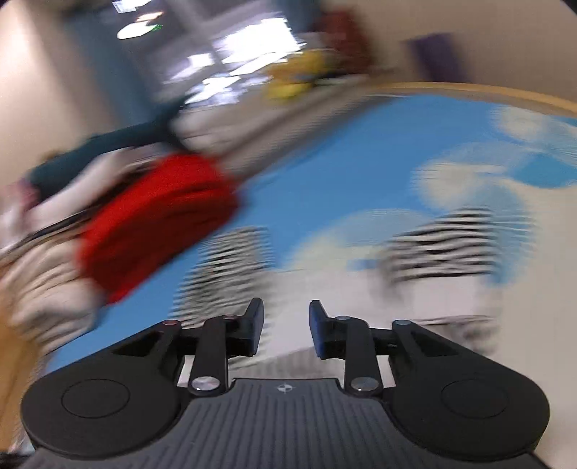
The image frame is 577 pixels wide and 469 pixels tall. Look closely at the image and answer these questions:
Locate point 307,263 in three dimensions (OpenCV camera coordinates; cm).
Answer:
(3.5, 3.7, 46.3)

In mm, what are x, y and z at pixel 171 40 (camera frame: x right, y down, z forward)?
(-894, -1550, 1489)

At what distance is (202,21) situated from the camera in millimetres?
1465

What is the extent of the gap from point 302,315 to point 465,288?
0.223m

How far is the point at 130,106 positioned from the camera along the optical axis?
4.599ft

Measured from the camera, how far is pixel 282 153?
1.033m

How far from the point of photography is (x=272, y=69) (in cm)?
119.1

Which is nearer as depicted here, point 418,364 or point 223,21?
point 418,364

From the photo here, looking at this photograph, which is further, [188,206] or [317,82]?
[317,82]

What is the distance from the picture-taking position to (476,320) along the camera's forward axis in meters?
0.232

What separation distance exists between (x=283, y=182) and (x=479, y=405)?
79.7cm

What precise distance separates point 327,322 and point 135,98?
6.380 ft

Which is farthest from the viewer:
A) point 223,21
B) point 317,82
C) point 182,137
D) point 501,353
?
point 223,21

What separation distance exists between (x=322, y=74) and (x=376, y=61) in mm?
288

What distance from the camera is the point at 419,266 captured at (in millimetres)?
327

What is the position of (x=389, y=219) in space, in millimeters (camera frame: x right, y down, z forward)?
(174, -39, 435)

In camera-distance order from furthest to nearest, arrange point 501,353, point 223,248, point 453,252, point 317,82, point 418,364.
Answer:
point 317,82 → point 223,248 → point 453,252 → point 501,353 → point 418,364

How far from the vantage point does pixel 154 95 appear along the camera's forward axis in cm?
159.4

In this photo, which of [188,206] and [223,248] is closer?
[223,248]

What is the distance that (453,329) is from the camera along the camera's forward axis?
0.794ft

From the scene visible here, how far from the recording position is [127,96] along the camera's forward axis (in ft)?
4.466

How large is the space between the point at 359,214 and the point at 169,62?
200.1 cm

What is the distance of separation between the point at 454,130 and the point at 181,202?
74.5 cm
